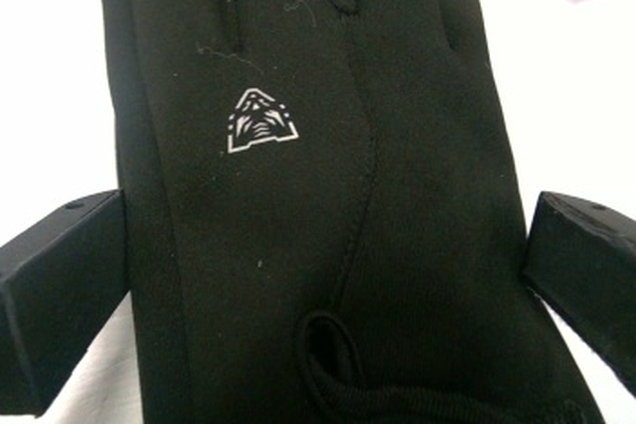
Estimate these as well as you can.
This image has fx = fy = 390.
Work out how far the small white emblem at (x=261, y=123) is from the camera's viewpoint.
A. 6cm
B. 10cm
B. 10cm
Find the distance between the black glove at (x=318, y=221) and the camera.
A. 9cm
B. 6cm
A. 9cm
